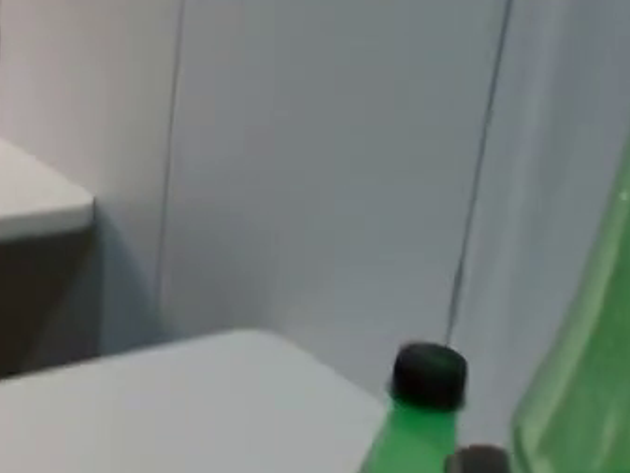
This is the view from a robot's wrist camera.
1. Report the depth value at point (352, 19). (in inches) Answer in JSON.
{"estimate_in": 34.9}
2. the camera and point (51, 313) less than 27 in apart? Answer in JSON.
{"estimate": false}
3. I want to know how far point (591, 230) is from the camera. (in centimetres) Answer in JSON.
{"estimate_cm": 72.5}
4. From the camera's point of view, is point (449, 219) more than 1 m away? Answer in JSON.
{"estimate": false}
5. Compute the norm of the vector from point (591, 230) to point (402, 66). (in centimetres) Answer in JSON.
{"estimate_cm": 20.4}
